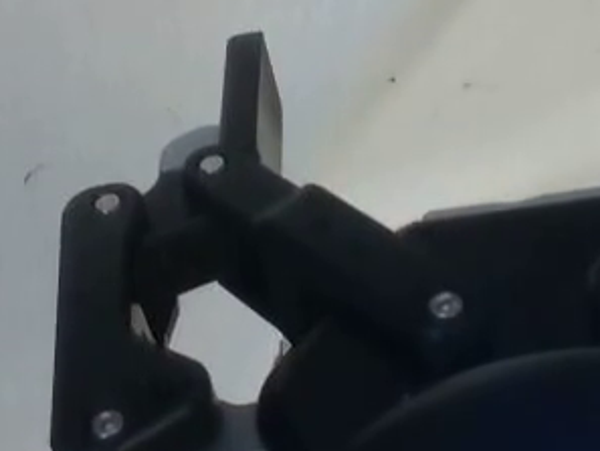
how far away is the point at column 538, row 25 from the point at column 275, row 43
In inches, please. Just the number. 5.0
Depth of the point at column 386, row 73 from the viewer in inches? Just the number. 23.7
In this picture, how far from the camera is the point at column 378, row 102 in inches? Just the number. 24.1
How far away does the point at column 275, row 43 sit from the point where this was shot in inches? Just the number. 23.1
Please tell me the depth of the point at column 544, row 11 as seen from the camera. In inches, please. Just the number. 23.1
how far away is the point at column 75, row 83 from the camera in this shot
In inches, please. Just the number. 23.5
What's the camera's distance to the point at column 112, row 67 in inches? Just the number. 23.3
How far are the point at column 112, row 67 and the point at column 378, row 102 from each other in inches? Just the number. 5.2
